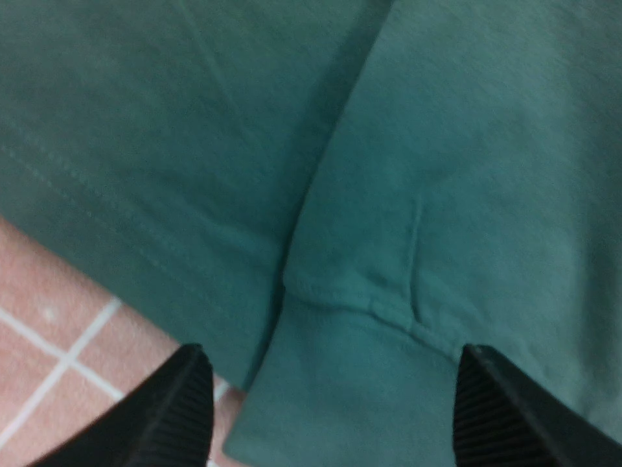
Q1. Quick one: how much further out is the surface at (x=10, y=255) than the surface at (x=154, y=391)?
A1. 11.8 centimetres

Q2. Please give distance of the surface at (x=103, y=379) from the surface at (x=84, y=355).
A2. 1.2 centimetres

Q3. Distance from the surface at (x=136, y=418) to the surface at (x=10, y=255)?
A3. 15.1 centimetres

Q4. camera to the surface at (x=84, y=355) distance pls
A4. 22.3 centimetres

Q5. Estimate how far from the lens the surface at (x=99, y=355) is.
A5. 22.3 centimetres

